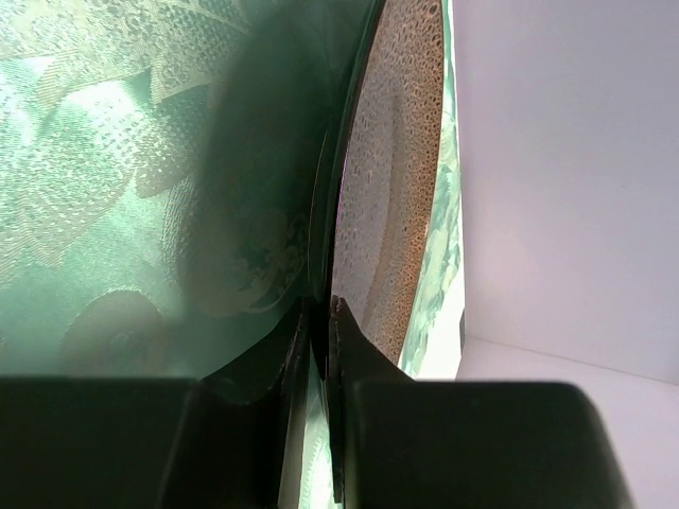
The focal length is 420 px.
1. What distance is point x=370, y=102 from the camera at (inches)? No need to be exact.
9 inches
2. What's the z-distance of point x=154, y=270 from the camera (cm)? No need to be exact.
13 centimetres
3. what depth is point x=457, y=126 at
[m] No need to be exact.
0.46 metres
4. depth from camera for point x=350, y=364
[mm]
86 millimetres
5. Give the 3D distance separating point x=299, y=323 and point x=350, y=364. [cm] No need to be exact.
3 centimetres
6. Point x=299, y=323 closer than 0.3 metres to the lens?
Yes
